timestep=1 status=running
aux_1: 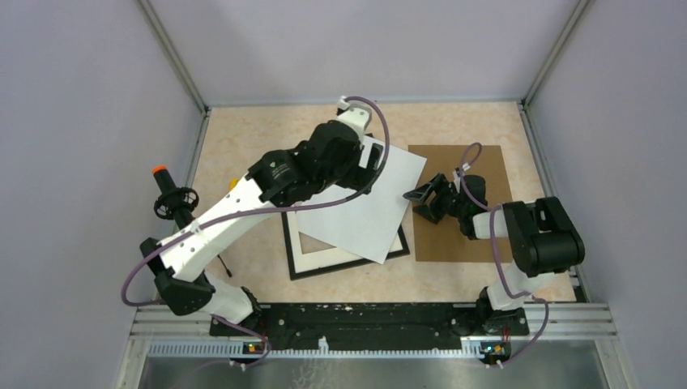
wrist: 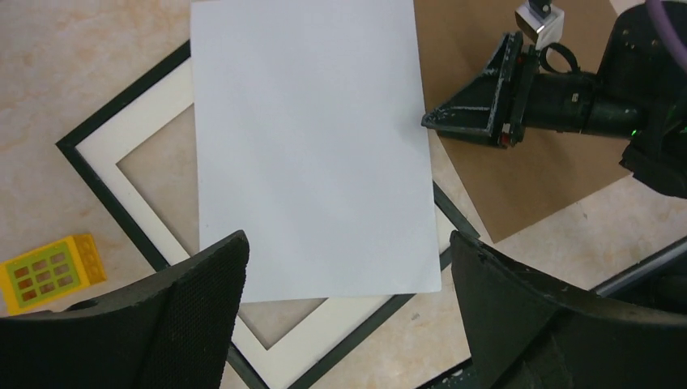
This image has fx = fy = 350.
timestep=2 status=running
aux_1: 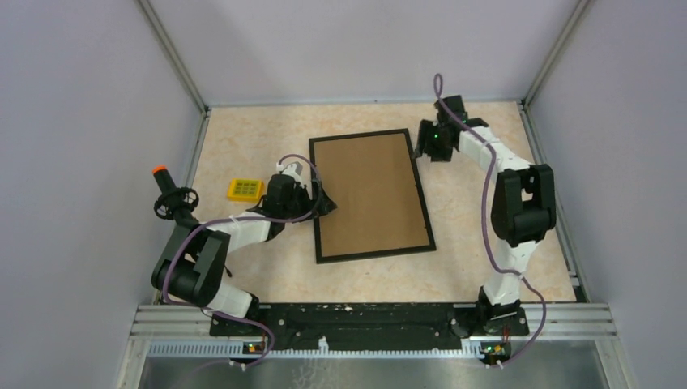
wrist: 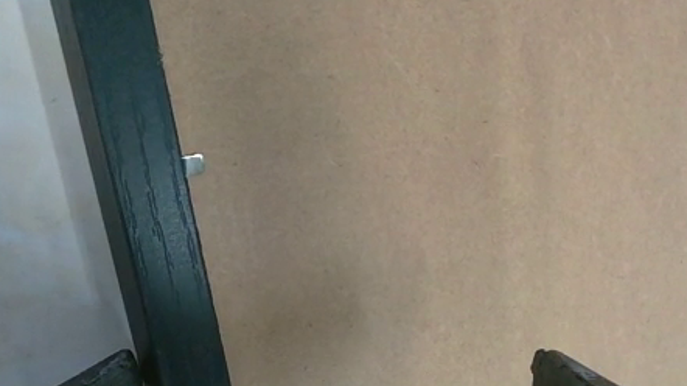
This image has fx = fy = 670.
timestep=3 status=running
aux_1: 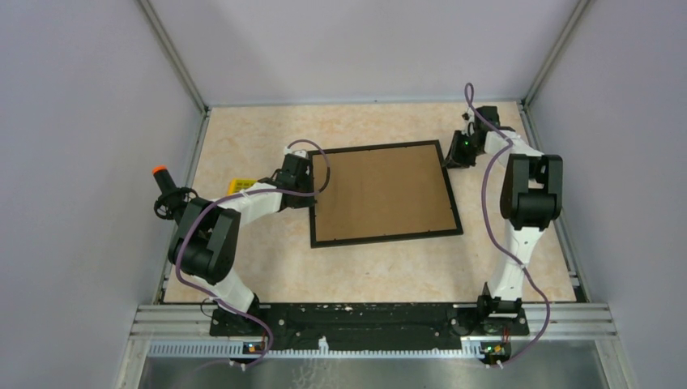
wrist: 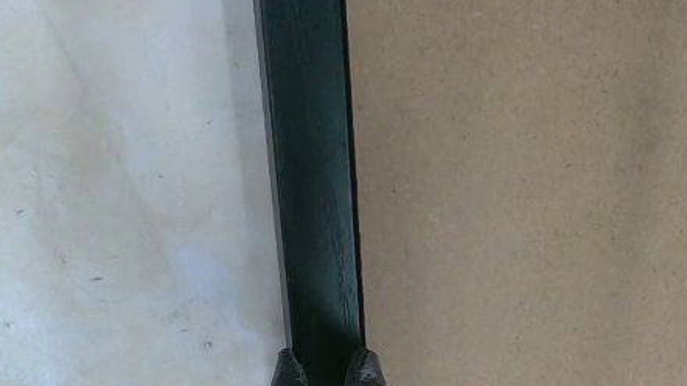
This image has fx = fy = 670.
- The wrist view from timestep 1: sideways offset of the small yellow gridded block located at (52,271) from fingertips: 0.348 metres left.
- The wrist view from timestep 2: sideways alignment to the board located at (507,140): 0.052 metres right.
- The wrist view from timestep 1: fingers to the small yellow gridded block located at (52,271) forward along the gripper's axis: 0.110 metres.
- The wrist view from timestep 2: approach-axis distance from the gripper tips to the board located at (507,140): 0.082 metres.
